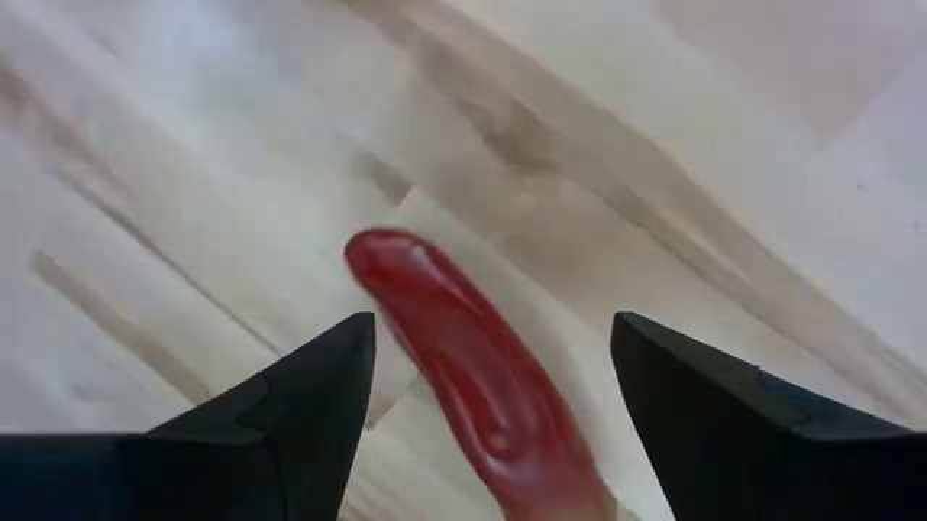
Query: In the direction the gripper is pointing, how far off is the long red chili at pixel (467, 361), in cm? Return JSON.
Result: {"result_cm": 2.9}
